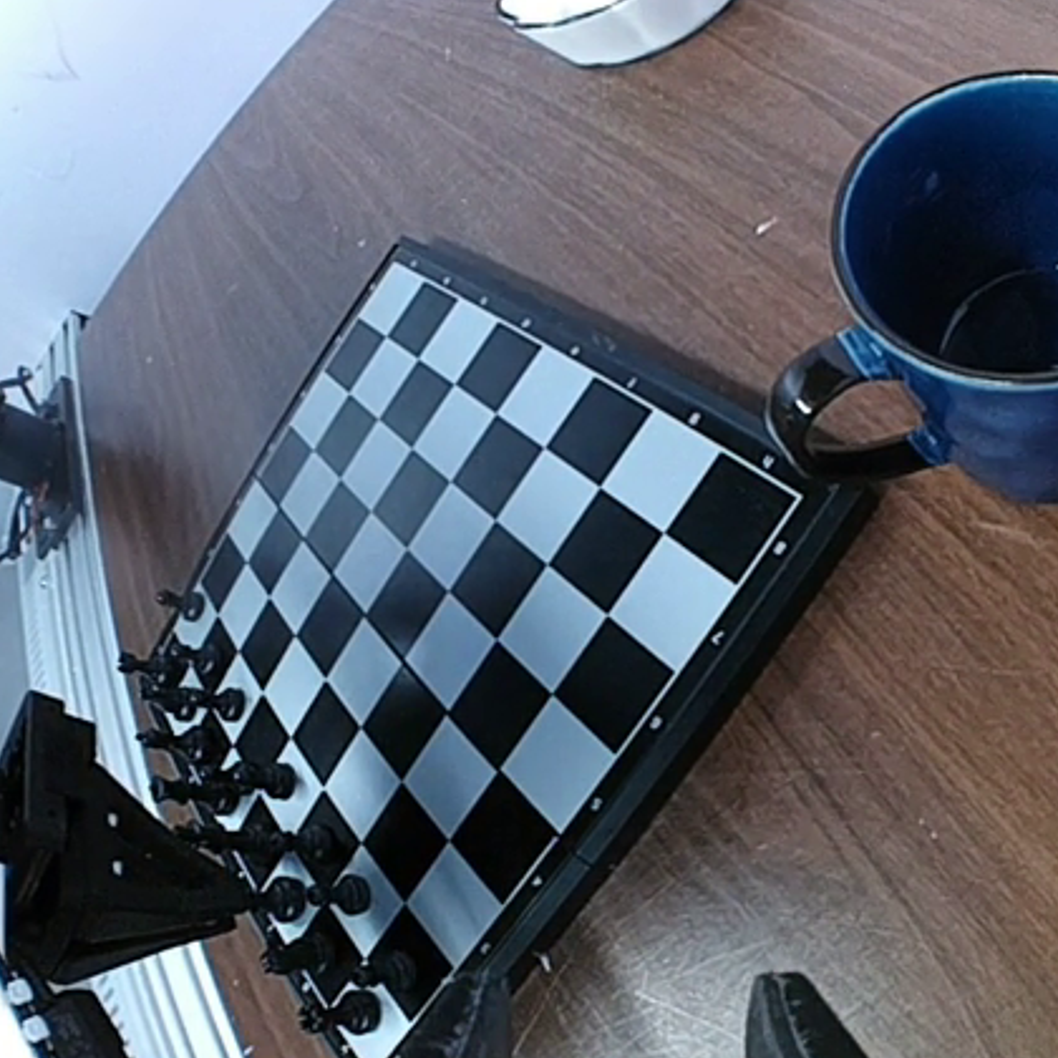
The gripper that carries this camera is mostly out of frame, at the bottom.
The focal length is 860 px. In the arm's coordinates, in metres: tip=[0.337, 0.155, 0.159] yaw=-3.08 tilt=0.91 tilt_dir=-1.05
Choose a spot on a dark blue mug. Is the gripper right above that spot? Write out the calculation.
Dark blue mug: pixel (1031, 265)
Going straight down, the gripper lands at: (900, 925)
Gap right in the image ≈ 0.071 m
Gap up in the image ≈ 0.180 m
Image right, in the arm's axes = (cos(yaw), sin(yaw)) = (cos(-3.08), sin(-3.08)) = (-0.998, -0.062)
Image up, in the arm's axes = (-sin(yaw), cos(yaw)) = (0.062, -0.998)
Move = gap right × image right + gap up × image up = 0.071 × (-0.998, -0.062) + 0.180 × (0.062, -0.998) = (-0.060, -0.184) m
Target = tip + move = (0.337, 0.155) + (-0.060, -0.184) = (0.277, -0.029) m
Length of the move = √((-0.060)² + (-0.184)²) = 0.194 m
Lined up (within 0.02 m)? 0.194 ≥ 0.02, so no
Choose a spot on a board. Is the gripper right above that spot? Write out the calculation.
Board: pixel (527, 492)
Going straight down, the gripper lands at: (900, 925)
Gap right in the image ≈ -0.113 m
Gap up in the image ≈ 0.151 m
Image right, in the arm's axes = (cos(yaw), sin(yaw)) = (cos(-3.08), sin(-3.08)) = (-0.998, -0.062)
Image up, in the arm's axes = (-sin(yaw), cos(yaw)) = (0.062, -0.998)
Move = gap right × image right + gap up × image up = -0.113 × (-0.998, -0.062) + 0.151 × (0.062, -0.998) = (0.122, -0.144) m
Target = tip + move = (0.337, 0.155) + (0.122, -0.144) = (0.459, 0.011) m
Length of the move = √(0.122² + (-0.144)²) = 0.189 m
Lined up (within 0.02 m)? 0.189 ≥ 0.02, so no
